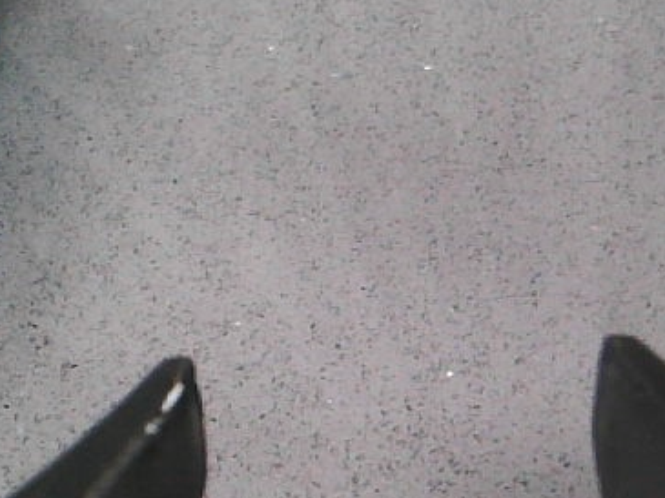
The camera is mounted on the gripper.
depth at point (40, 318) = 45.9 centimeters.
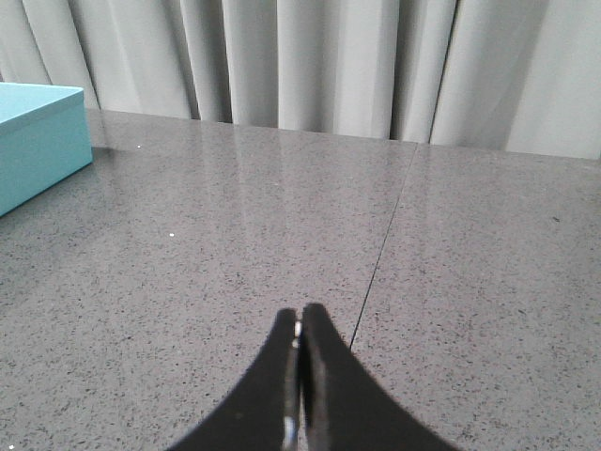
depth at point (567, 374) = 32.5 centimeters.
